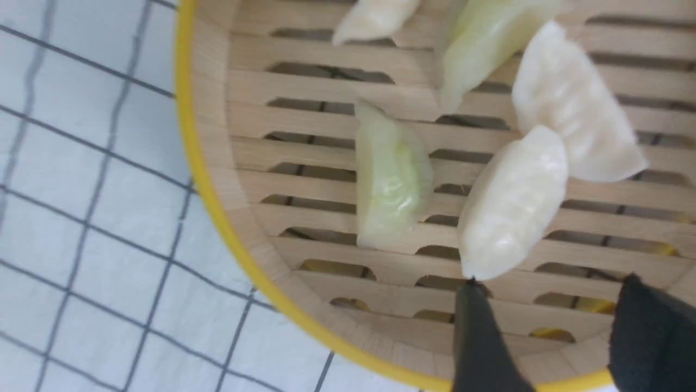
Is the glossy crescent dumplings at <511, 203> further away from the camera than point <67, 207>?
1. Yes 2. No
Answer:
2
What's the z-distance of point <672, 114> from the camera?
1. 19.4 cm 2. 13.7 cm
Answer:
1
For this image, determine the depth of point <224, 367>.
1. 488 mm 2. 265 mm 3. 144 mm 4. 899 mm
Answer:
2
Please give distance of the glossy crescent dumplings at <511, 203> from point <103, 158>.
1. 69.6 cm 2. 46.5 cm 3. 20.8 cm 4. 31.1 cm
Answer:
3
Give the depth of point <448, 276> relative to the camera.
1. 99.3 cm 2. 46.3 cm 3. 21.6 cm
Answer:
3
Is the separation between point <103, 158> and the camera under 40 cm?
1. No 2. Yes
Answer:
2
